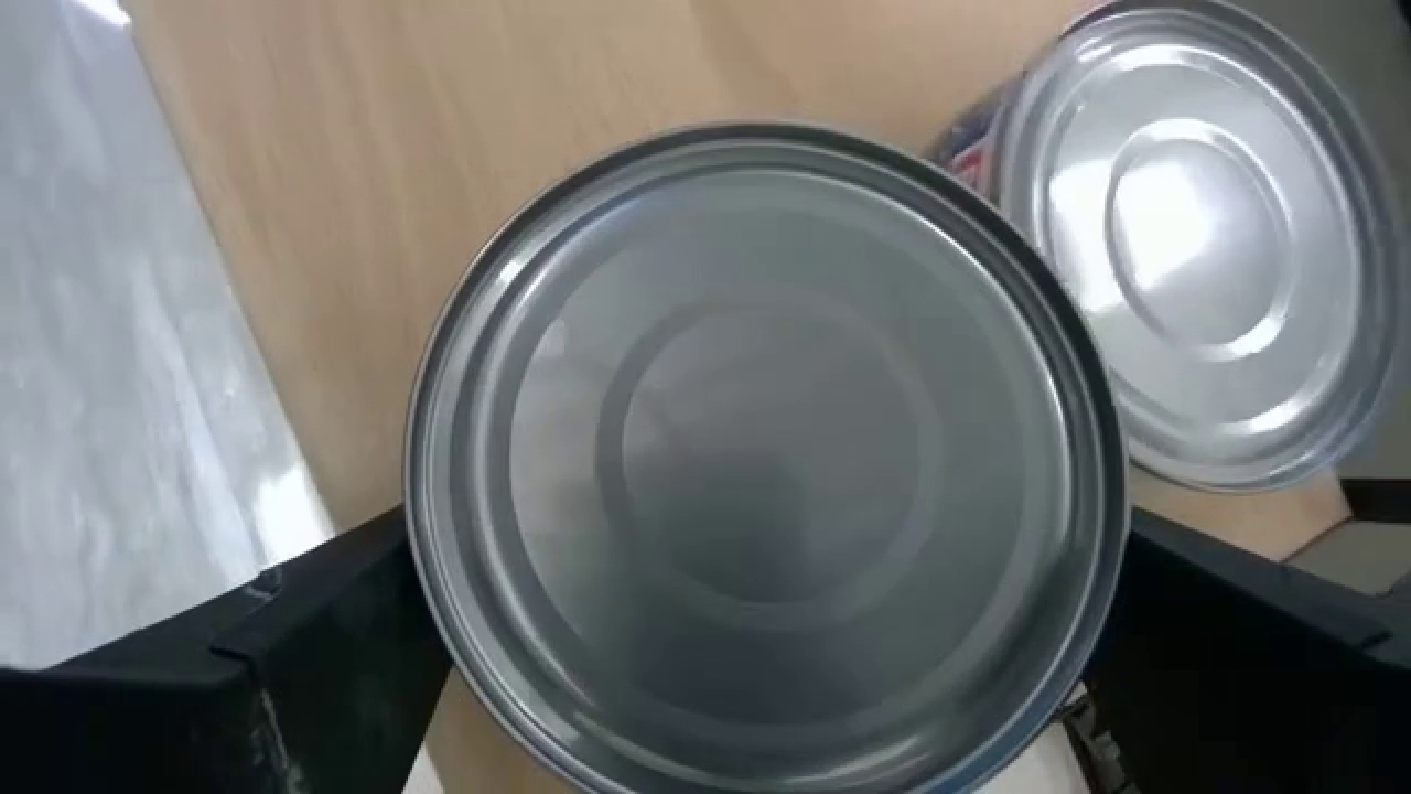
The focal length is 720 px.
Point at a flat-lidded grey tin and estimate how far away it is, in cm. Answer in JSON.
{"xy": [766, 455], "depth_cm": 8.1}
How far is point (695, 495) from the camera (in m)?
0.081
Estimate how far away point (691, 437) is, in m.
0.081
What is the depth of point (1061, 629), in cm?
7.7
